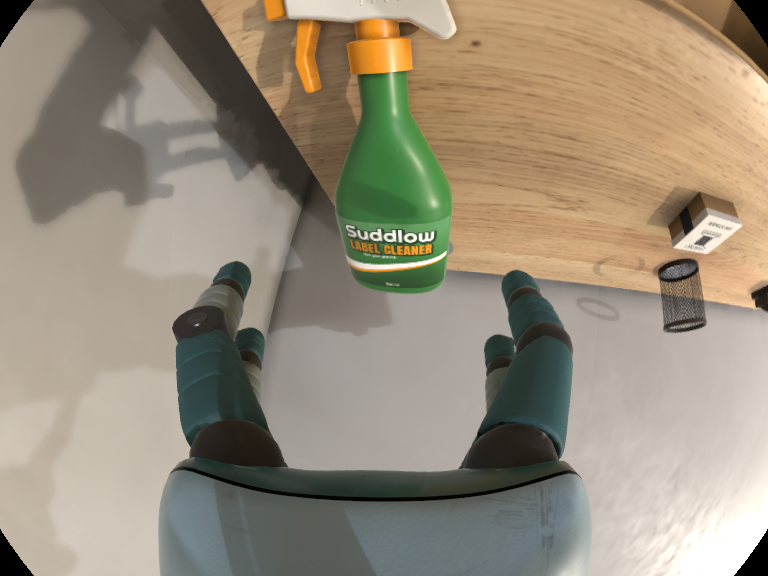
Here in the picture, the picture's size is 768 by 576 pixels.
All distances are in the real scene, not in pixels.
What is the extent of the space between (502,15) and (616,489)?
678 mm

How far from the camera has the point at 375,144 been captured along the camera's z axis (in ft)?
0.441

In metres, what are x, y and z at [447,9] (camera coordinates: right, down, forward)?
(0.029, -0.126, 0.075)

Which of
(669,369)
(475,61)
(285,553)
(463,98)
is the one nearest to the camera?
(285,553)

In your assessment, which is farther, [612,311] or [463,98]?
[612,311]

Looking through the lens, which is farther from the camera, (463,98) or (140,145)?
(140,145)

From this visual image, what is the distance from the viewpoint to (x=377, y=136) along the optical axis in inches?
5.16

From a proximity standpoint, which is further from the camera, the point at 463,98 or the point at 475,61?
the point at 463,98

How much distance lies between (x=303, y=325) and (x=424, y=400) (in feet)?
0.867

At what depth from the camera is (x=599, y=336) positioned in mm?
383

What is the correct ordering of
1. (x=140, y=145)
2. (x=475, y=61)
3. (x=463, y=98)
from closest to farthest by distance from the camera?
(x=475, y=61) < (x=463, y=98) < (x=140, y=145)

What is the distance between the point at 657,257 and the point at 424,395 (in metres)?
0.435

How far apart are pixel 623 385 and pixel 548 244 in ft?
1.072

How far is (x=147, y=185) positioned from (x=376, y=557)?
15.39 inches

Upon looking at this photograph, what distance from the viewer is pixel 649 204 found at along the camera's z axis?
0.585 ft

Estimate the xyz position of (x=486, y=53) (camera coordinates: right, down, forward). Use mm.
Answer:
(62, -141, 113)

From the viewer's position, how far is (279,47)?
0.123m

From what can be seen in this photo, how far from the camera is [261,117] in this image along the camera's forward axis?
15.97 inches

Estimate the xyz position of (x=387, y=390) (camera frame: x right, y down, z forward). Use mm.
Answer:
(6, 174, 441)

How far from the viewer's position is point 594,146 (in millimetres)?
151

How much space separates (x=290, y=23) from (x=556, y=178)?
0.802 feet

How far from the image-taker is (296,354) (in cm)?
49.4

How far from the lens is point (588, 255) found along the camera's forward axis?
1.020 ft
